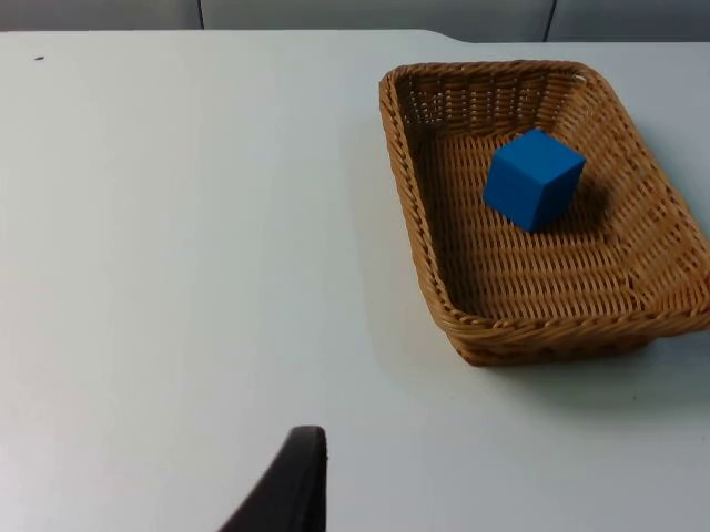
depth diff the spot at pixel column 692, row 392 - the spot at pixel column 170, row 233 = -8.2 centimetres.
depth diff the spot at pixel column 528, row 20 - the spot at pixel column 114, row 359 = 34.1 centimetres.
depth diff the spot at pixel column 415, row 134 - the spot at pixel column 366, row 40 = -13.4 centimetres.
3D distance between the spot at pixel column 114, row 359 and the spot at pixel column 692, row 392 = 39.6 centimetres.
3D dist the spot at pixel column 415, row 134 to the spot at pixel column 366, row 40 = 19.3 centimetres.
